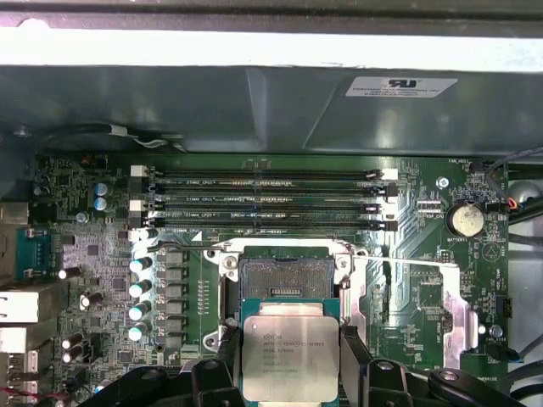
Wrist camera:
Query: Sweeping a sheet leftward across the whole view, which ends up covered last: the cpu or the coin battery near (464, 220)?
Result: the cpu
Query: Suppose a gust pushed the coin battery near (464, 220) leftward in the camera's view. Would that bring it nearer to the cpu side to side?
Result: yes
